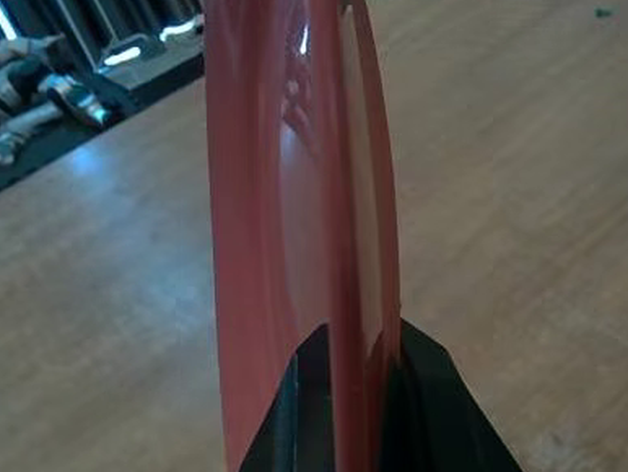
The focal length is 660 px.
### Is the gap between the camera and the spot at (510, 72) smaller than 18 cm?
No.

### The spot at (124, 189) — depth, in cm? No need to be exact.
50

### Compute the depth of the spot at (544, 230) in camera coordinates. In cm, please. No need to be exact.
27

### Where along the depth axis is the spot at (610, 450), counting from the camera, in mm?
183

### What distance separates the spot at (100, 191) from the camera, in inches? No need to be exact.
20

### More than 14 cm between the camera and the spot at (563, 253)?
Yes.

